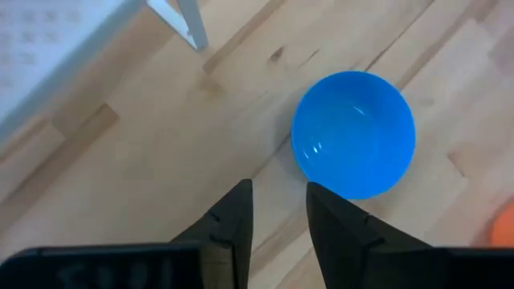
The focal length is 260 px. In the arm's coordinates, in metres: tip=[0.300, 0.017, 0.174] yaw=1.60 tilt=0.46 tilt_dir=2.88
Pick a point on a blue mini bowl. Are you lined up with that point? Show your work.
Blue mini bowl: at (353, 132)
Going straight down, the gripper lands at: (247, 179)
Gap right in the image ≈ 0.114 m
Gap up in the image ≈ 0.049 m
Image right, in the arm's axes = (cos(yaw), sin(yaw)) = (cos(1.60), sin(1.60)) = (-0.029, 1.000)
Image up, in the arm's axes = (-sin(yaw), cos(yaw)) = (-1.000, -0.029)
Move = gap right × image right + gap up × image up = 0.114 × (-0.029, 1.000) + 0.049 × (-1.000, -0.029) = (-0.052, 0.113) m
Target = tip + move = (0.300, 0.017) + (-0.052, 0.113) = (0.248, 0.130) m
Distance to move = √((-0.052)² + 0.113²) = 0.124 m
Lined up (within 0.02 m)? 0.124 ≥ 0.02, so no
